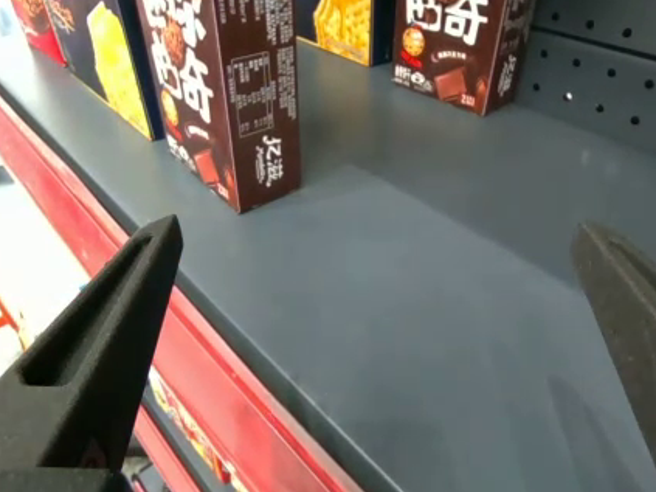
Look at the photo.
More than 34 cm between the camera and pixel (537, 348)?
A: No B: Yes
A
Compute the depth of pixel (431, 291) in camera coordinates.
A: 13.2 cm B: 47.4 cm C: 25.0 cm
C
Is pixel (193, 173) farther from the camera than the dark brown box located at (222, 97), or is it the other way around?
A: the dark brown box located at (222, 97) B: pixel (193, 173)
B
